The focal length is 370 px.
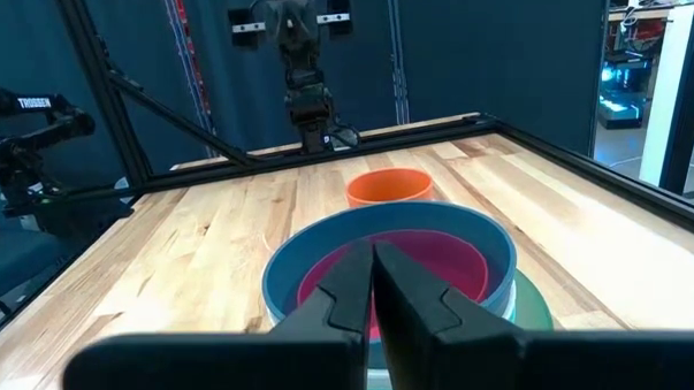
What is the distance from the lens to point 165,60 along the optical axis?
1.337 meters

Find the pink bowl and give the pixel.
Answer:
(455,257)

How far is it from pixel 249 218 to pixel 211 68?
986 mm

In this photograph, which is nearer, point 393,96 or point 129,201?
point 129,201

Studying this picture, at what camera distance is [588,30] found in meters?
1.428

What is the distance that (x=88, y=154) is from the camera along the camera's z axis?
135.7cm

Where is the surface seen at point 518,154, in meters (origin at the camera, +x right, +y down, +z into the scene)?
(0.290, -0.068, 0.637)

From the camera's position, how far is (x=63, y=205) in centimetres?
69.3

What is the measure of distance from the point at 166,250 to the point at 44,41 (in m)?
1.252

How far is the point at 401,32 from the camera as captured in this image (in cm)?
141.3

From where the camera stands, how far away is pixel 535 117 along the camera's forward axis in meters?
1.538

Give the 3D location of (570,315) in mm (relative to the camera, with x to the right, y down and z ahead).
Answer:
(179, 97, 301)

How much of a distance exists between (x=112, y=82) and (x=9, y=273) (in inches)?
28.05

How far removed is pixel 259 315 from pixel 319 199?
26.0 centimetres

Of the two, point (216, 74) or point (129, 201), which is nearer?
point (129, 201)

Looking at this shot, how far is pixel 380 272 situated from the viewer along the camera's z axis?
0.289 feet

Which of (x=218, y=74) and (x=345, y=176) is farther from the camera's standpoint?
(x=218, y=74)

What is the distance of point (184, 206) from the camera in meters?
0.651

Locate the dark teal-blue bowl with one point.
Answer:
(288, 273)
